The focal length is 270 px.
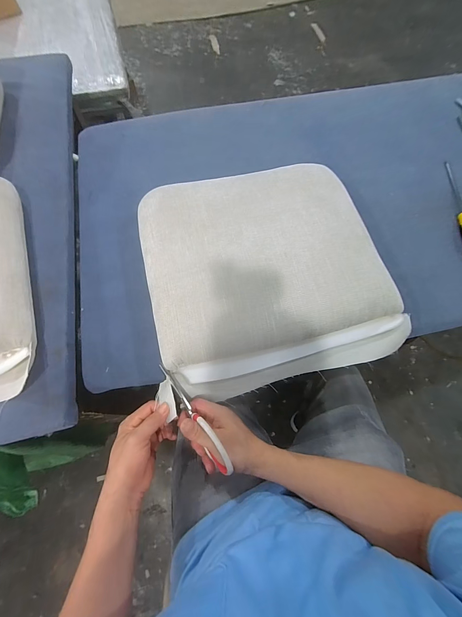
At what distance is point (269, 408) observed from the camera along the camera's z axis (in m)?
1.115

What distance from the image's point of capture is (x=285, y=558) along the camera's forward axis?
272 millimetres

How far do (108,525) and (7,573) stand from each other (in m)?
1.047

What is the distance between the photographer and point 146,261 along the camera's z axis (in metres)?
0.488

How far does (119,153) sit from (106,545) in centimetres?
76.1

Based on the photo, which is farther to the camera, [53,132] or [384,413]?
[384,413]

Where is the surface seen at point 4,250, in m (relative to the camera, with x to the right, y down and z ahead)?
(-0.379, -0.096, 0.443)

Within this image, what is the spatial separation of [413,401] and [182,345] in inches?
45.52

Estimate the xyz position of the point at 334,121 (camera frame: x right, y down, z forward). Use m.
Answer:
(0.283, -0.513, 0.727)

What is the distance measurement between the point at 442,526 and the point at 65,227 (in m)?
0.735

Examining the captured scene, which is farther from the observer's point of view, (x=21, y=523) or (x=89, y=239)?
(x=21, y=523)

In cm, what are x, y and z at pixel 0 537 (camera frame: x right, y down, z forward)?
(-81.4, 80.7, 93.7)

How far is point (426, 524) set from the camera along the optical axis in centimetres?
29.4

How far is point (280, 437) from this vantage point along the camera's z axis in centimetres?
107.0

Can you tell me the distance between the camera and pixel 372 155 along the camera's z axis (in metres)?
0.679

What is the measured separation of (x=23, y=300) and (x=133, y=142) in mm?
486

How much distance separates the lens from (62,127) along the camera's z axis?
66.7cm

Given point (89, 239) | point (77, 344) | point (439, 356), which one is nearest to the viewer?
point (77, 344)

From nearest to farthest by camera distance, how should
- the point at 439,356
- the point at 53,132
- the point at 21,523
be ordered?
the point at 53,132, the point at 21,523, the point at 439,356

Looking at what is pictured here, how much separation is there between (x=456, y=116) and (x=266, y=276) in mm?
795

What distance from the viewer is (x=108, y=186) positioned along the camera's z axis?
0.621 m

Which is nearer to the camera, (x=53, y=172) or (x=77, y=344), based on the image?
(x=77, y=344)

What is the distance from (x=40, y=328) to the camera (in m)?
0.446
